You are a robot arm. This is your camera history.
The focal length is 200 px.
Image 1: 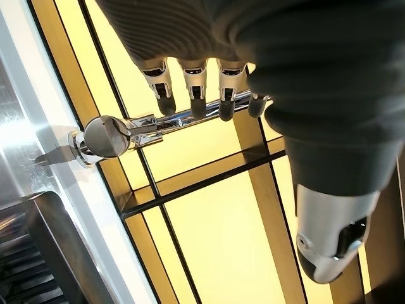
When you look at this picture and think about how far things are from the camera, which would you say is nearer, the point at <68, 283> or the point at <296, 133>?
point at <296, 133>
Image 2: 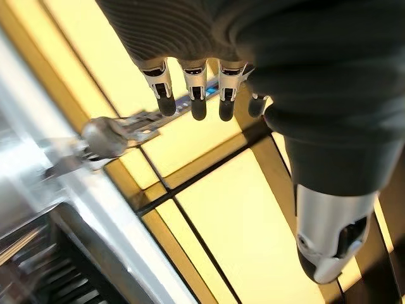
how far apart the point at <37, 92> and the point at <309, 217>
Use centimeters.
34.7
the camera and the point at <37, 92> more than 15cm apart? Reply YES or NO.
YES
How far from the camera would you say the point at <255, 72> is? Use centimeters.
6.2
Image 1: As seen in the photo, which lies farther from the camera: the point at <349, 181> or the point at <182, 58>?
point at <182, 58>
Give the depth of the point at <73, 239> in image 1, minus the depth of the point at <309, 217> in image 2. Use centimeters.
14.8
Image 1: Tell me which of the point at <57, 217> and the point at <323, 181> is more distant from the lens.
point at <57, 217>
